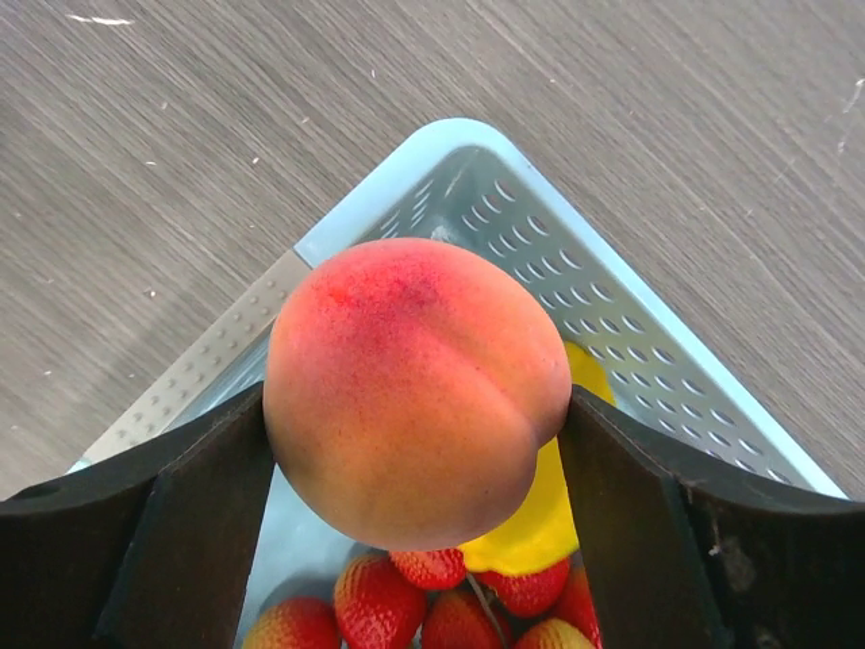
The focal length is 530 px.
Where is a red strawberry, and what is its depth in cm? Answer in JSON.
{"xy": [380, 607], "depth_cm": 19.7}
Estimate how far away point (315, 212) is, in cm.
22.7
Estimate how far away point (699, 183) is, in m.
0.246
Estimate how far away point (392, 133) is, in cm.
22.9
